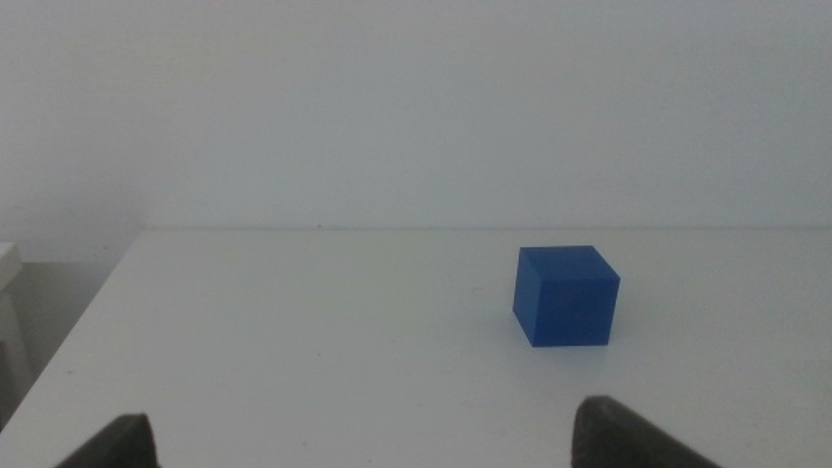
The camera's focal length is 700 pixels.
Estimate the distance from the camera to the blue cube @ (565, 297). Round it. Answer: 0.45 meters.
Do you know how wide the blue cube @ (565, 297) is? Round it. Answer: Around 0.07 meters across.
